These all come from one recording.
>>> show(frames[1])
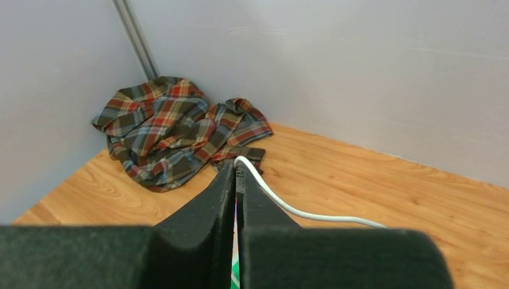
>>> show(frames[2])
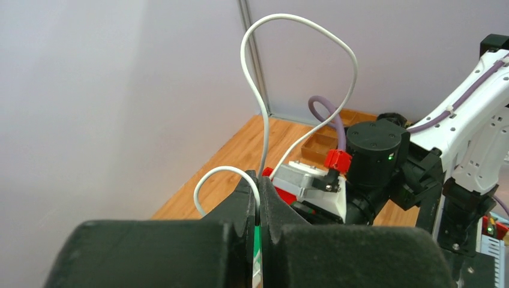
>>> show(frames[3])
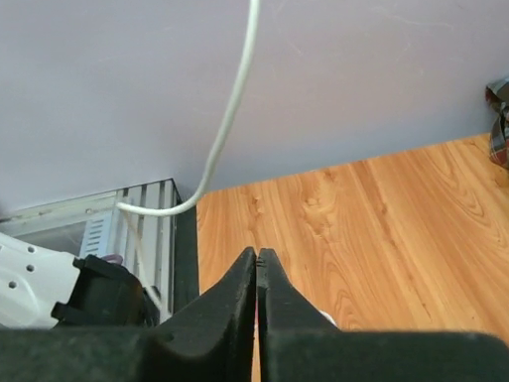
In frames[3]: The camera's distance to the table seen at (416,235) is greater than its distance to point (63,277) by 172 millimetres.
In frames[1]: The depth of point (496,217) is 525 millimetres.
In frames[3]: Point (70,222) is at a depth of 663 millimetres.
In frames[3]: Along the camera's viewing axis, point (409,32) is 577 millimetres out.
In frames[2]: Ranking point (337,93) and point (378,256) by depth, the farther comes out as point (337,93).
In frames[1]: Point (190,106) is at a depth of 826 millimetres.
